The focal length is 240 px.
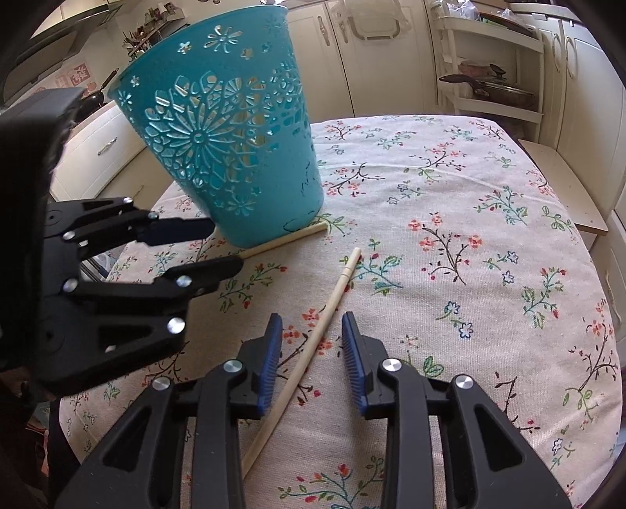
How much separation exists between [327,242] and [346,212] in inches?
1.28

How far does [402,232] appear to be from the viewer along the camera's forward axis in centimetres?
15.8

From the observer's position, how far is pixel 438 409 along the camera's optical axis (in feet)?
0.212

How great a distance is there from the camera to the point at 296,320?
0.140 metres

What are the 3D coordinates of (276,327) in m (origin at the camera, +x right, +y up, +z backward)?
(-0.017, -0.030, -0.108)

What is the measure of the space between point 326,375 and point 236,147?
13.1cm

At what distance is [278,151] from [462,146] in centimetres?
20.4

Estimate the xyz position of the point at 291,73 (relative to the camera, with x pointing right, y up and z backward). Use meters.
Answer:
(-0.013, 0.113, -0.111)

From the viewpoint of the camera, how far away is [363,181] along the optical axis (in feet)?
0.670

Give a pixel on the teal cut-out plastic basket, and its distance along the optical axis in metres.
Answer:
(231, 133), 0.110 metres

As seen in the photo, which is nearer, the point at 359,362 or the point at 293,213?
the point at 359,362

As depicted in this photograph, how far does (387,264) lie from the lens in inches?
5.73

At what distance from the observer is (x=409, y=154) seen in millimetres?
215

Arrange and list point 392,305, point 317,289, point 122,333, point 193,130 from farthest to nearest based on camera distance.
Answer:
point 317,289 > point 392,305 > point 193,130 > point 122,333

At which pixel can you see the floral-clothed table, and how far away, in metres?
[450, 204], 0.161 metres

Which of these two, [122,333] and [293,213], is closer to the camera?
[122,333]

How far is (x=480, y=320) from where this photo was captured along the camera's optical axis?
4.17 inches

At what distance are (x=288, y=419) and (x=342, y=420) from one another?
0.028 metres

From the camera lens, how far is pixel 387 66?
0.669 metres
